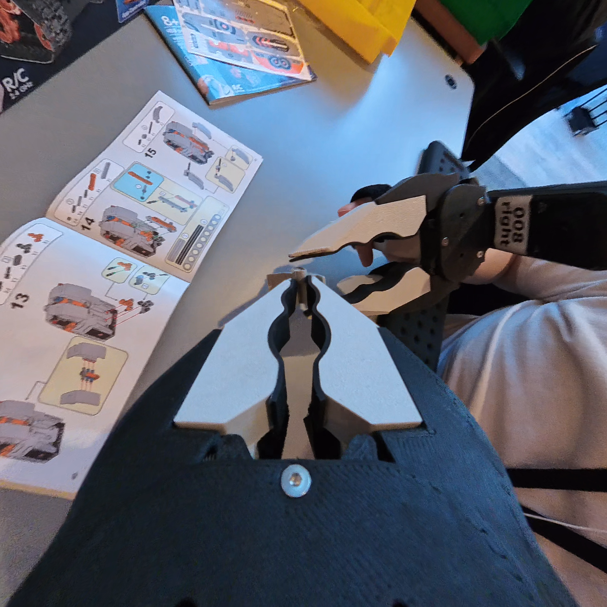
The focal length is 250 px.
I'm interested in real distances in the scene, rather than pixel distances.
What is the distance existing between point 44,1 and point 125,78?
0.226 feet

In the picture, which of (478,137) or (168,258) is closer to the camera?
(168,258)

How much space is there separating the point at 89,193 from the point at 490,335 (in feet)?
1.44

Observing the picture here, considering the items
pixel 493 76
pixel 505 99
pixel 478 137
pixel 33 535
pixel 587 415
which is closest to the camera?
pixel 33 535

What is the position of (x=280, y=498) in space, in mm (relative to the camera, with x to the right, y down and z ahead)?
(-4, 37, 48)

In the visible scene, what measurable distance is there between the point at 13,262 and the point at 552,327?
0.48 m

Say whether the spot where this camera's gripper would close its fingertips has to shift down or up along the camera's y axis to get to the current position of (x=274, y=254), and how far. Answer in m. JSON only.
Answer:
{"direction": "up", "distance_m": 0.042}

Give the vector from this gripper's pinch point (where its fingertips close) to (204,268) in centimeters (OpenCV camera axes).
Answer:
(-10.0, -2.1, 10.6)

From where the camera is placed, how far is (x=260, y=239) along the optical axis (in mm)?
290

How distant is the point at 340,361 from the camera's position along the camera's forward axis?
0.08 m

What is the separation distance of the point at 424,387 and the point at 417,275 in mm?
135

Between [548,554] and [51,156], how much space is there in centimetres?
55.6

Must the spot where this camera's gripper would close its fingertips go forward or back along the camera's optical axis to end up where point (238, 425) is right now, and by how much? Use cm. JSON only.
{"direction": "back", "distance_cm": 8.7}

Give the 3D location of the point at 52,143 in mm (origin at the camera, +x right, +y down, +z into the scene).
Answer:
(-226, -143, 228)

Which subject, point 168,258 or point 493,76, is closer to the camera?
point 168,258

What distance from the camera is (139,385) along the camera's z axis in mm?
216

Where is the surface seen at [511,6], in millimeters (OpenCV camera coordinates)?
(423, -602, 517)

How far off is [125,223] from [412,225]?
0.24m

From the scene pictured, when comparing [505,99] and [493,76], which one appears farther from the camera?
[505,99]

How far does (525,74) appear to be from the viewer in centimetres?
82.7

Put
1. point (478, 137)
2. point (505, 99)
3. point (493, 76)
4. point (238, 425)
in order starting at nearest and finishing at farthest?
point (238, 425), point (493, 76), point (505, 99), point (478, 137)

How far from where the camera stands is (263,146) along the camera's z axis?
1.049 feet

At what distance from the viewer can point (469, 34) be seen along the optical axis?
577mm

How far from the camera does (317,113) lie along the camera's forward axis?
0.37 meters

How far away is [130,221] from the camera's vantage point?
0.23m

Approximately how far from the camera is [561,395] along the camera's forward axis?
9.02 inches

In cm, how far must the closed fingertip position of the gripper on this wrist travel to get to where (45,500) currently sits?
24.0
